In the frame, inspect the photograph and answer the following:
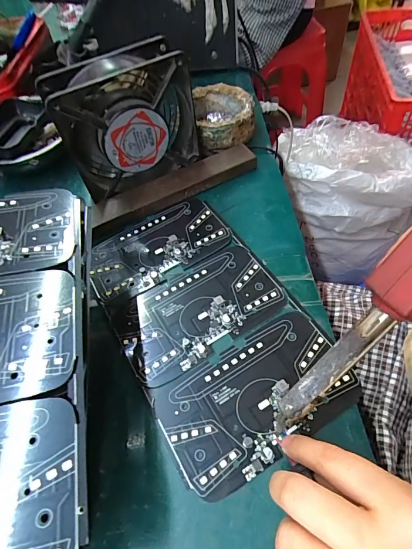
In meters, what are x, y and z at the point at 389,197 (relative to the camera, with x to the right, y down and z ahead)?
(0.390, -0.162, 0.716)

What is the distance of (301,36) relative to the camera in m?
1.15

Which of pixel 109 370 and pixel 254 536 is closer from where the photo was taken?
pixel 254 536

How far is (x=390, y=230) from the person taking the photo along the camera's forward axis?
837 millimetres

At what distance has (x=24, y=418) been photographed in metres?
0.16

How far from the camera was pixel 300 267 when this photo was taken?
11.32 inches

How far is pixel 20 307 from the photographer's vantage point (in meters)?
0.19

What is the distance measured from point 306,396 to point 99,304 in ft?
0.59

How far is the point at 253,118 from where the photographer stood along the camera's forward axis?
374mm

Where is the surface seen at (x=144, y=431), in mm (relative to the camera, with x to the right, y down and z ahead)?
(-41, 106, 226)

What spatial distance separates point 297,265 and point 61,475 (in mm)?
222

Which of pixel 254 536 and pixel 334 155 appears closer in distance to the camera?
pixel 254 536

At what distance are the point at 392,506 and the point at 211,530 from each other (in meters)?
0.10

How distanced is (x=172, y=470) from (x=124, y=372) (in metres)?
0.07

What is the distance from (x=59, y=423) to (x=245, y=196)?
25.9 cm

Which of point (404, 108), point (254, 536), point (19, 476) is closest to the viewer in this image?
point (19, 476)

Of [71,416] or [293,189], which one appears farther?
[293,189]

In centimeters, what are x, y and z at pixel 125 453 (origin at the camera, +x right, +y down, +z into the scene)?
(-5.2, 11.6, 21.9)

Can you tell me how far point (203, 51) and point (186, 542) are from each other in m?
0.53

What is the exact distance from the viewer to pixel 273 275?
0.924 feet

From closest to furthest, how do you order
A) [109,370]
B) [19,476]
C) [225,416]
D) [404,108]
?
[19,476], [225,416], [109,370], [404,108]

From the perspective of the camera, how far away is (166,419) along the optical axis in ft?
0.75

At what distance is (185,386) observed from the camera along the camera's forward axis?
0.24 meters
